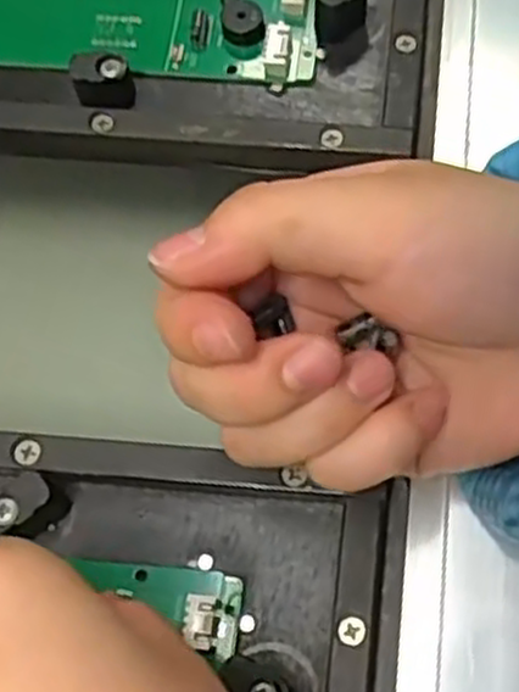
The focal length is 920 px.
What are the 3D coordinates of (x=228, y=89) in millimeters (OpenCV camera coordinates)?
(-9, -81, 294)

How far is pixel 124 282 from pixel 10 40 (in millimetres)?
96

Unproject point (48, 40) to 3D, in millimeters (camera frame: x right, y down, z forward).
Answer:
(-68, -99, 311)

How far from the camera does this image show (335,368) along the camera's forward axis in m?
0.185

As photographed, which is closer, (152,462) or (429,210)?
(429,210)

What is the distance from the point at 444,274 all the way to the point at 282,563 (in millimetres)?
95

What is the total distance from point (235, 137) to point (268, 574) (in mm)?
127

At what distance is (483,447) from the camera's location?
0.679 ft

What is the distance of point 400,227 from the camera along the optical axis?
17.9cm

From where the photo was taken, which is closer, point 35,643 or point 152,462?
point 35,643

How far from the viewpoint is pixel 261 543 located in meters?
0.237

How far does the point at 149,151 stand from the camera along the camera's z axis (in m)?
0.284

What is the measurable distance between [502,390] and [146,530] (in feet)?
0.329

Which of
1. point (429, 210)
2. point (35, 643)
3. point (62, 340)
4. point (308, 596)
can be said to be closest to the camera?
point (35, 643)

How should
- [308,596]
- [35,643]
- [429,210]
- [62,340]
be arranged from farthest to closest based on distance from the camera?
[62,340]
[308,596]
[429,210]
[35,643]

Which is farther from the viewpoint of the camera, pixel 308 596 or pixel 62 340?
pixel 62 340

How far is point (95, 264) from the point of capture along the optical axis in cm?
37.4

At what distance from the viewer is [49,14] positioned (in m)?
0.315

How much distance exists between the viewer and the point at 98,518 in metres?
0.245

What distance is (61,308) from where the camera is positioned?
37.6cm

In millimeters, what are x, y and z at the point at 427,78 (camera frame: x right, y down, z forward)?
(53, -84, 285)

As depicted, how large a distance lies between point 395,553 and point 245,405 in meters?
0.072
